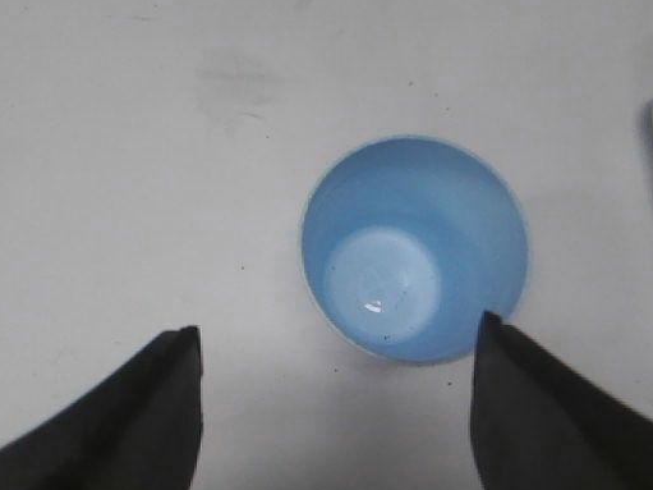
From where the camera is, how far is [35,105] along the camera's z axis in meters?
0.292

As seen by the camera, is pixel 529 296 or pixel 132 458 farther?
pixel 529 296

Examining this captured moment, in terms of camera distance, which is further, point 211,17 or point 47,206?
point 211,17

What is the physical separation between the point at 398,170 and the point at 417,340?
7.4 centimetres

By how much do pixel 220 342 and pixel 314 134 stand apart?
0.105 m

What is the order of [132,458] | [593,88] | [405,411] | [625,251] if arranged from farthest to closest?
[593,88] > [625,251] > [405,411] > [132,458]

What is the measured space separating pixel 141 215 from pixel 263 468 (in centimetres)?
12.1

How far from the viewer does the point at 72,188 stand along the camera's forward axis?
0.930 ft

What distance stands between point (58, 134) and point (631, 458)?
27.8cm

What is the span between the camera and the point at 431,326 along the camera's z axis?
0.870ft

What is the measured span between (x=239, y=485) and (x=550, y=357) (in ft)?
0.621

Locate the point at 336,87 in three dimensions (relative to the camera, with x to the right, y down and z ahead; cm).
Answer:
(0.5, -7.7, 30.4)

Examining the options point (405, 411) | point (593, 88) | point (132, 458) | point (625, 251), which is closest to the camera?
point (132, 458)

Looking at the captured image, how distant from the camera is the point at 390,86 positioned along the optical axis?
12.03 inches

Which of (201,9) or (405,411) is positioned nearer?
(405,411)

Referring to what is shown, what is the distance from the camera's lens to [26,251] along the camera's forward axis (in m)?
0.276

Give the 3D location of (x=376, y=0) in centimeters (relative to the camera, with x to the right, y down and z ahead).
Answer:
(2.6, -12.5, 31.7)

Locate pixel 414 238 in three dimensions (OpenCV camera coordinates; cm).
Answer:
(3.9, -0.3, 28.0)

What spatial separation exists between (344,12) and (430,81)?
0.056 m

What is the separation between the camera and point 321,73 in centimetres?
30.5

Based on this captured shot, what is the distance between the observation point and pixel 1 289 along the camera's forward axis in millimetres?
271

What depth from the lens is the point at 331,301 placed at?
276 mm

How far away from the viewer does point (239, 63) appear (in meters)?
0.304
